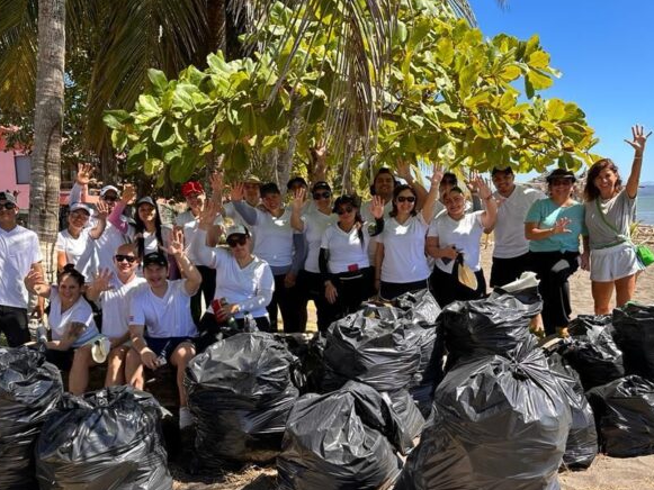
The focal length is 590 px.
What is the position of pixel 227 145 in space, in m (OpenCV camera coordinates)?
(-0.65, -0.65, 3.89)

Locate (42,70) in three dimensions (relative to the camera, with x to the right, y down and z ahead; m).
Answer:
(-2.87, -1.76, 5.96)

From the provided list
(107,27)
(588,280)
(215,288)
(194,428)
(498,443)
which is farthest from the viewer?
(588,280)

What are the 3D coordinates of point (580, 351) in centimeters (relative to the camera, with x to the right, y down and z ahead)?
(172, 73, 407)

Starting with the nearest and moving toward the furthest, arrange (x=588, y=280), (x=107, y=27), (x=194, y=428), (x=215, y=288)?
(x=194, y=428) → (x=215, y=288) → (x=107, y=27) → (x=588, y=280)

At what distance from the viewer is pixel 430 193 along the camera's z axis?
4.93 metres

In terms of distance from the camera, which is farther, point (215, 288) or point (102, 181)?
point (102, 181)

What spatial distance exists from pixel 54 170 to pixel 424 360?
4.28 metres

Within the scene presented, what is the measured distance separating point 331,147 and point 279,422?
6.78ft

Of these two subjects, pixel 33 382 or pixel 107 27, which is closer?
pixel 33 382

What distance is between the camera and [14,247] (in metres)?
4.66

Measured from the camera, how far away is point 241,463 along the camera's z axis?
3.63 metres

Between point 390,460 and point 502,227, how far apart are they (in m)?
2.84

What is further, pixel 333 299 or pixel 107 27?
pixel 107 27

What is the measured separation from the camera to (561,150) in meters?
4.35

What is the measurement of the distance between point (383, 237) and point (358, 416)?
2124 mm

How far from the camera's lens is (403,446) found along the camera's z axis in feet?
11.4

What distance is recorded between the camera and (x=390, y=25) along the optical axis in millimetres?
3199

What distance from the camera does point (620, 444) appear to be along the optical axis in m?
3.67

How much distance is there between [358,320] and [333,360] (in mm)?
302

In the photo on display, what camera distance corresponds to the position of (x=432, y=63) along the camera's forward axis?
155 inches

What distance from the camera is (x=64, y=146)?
44.2 feet

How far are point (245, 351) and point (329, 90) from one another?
167cm
